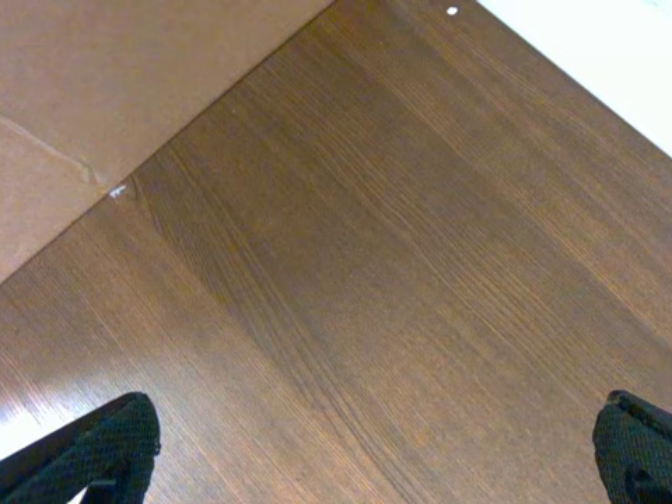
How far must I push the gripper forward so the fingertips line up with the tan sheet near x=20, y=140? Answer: I'd say 0.315m.
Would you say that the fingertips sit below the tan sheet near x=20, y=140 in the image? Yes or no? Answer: Yes.
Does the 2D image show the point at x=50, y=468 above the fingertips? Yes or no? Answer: No.
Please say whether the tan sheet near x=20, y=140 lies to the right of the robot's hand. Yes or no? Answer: No.
